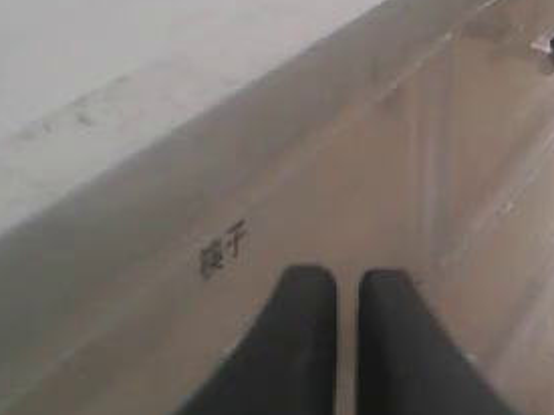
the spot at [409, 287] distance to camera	4 in
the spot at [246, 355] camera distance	4 in
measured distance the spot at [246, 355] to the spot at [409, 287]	1 in
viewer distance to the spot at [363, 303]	4 in
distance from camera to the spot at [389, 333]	4 in
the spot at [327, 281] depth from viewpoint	4 in
